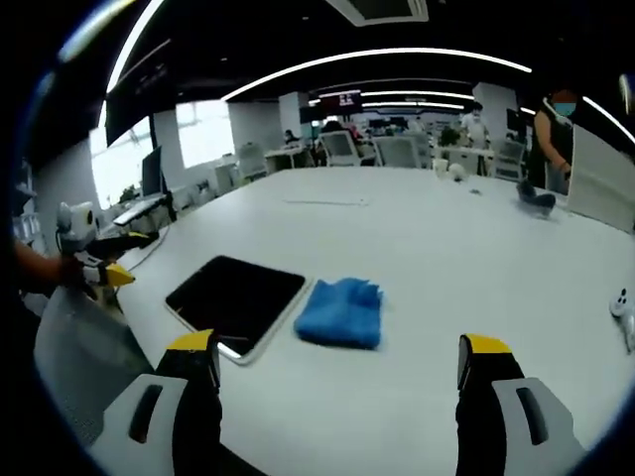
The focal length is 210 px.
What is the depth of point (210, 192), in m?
4.21
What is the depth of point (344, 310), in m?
0.23
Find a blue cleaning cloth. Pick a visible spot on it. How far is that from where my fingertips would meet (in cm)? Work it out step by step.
Where the fingertips would meet: pixel (347, 328), depth ≈ 12.8 cm
Blue cleaning cloth: pixel (340, 314), depth ≈ 22.0 cm
Ahead = object depth − fingertip depth = 22.0 − 12.8 = 9.2 cm
Right of the fingertips ≈ 0.0 cm
Down from the fingertips ≈ 2.3 cm
Total distance = √(ahead² + right² + down²) = √(9.2² + 0.0² + 2.3²) = 9.5 cm
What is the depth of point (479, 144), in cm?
269.3
